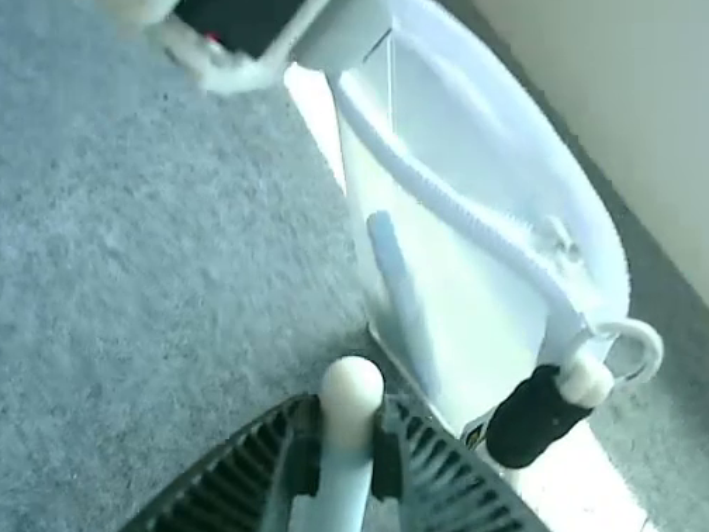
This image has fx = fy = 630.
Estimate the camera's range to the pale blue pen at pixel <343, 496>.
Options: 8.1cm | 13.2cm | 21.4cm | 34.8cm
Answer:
13.2cm
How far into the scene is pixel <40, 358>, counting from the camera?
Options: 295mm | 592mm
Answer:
295mm
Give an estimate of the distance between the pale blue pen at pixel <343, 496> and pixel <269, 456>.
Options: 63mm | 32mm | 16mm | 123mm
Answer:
32mm
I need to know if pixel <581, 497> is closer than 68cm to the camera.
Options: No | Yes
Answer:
Yes
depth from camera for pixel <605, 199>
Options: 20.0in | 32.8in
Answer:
20.0in
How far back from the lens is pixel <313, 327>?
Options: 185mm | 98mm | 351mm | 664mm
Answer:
351mm
